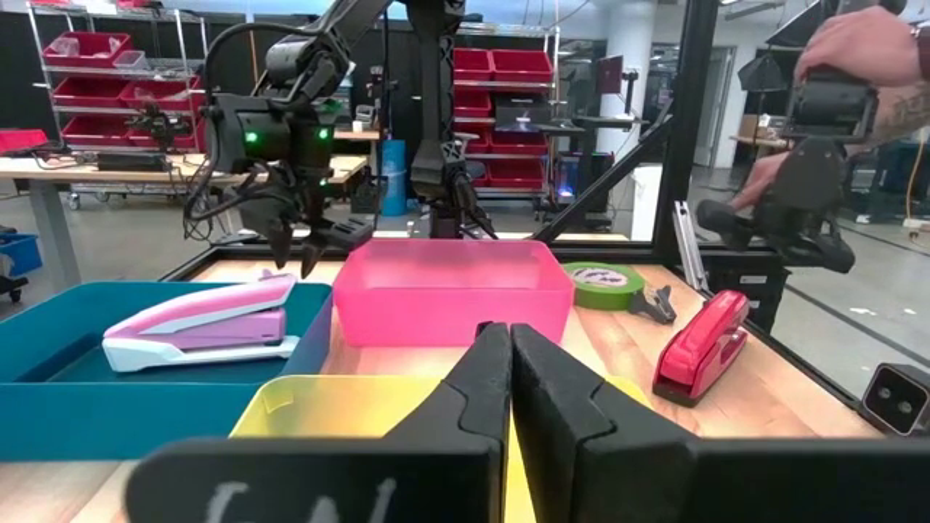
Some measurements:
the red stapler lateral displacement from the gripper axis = right: 0.201 meters
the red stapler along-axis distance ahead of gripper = 0.274 meters
